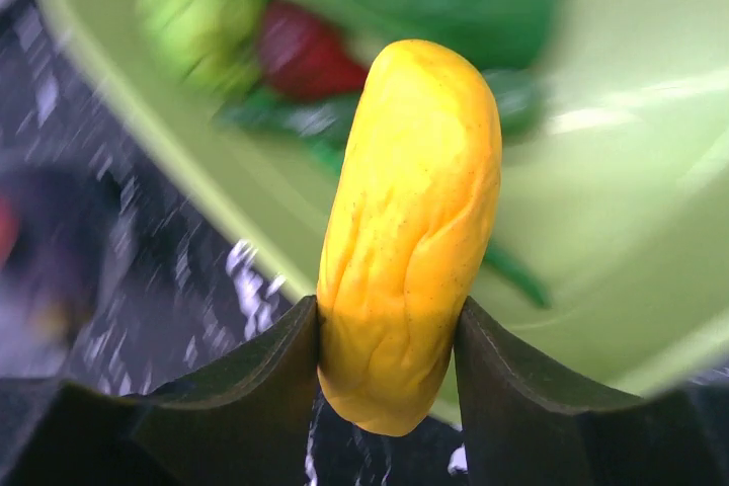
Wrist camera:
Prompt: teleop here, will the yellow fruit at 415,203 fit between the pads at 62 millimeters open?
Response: yep

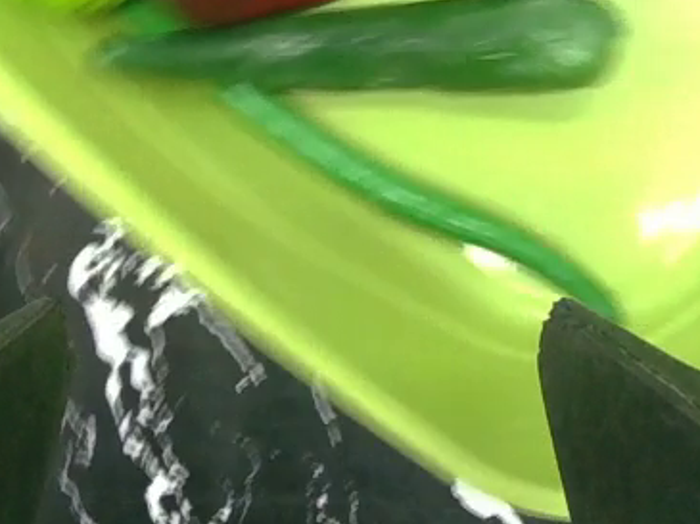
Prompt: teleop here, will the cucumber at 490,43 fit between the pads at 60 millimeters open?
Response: yep

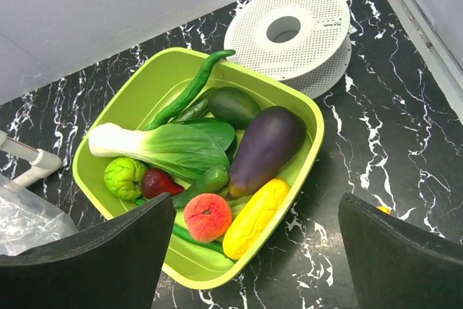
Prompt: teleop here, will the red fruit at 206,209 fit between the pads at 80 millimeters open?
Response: yep

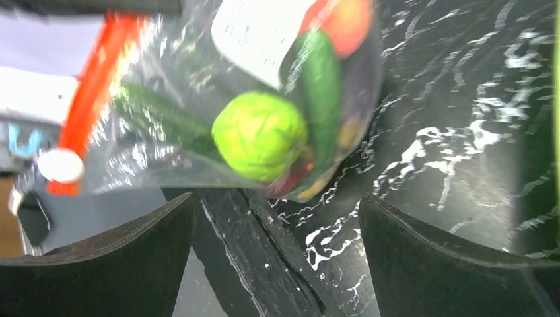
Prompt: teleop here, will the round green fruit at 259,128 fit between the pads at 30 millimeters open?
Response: nope

